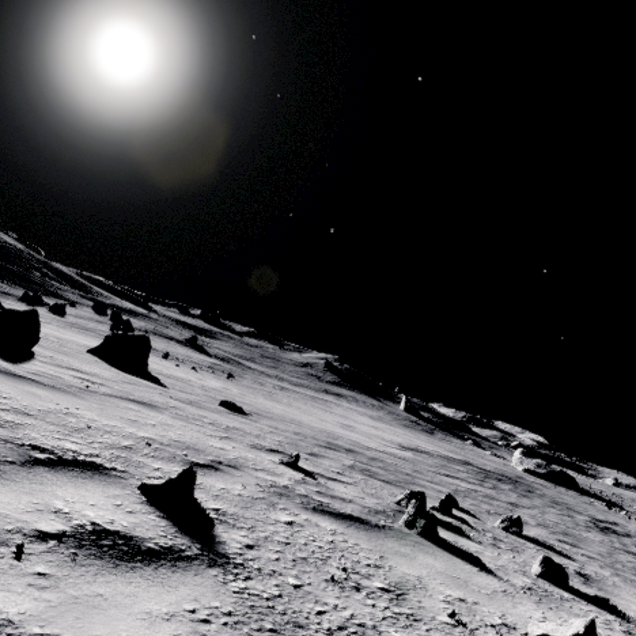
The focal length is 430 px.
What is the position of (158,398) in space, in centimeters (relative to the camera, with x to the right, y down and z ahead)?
(-293, 152, 773)

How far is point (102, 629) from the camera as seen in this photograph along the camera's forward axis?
1.18 meters

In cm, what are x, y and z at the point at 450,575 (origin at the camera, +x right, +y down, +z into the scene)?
(94, 186, 305)

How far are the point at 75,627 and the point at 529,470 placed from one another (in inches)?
2137

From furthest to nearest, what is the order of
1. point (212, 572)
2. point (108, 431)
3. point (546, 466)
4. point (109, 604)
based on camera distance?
point (546, 466)
point (108, 431)
point (212, 572)
point (109, 604)

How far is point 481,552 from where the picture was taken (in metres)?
4.30

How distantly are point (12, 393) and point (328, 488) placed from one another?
10.9 ft

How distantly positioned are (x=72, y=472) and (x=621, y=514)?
41230 mm

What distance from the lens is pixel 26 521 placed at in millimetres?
1656

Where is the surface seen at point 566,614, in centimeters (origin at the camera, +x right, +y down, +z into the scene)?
(178, 216, 309)

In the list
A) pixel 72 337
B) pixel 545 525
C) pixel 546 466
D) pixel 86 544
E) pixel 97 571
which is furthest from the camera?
pixel 546 466

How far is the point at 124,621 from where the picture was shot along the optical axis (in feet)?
4.12

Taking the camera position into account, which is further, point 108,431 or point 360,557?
point 108,431

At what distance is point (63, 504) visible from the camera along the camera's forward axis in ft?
6.33

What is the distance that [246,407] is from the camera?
14.0 metres

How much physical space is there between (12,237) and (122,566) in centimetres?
8325

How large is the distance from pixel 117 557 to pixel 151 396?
6.59 m

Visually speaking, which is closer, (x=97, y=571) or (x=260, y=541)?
(x=97, y=571)

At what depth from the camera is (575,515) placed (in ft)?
61.9

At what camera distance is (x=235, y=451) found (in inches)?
198

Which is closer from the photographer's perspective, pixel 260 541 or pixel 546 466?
pixel 260 541

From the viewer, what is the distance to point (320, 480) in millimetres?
5153

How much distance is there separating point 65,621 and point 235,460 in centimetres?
342
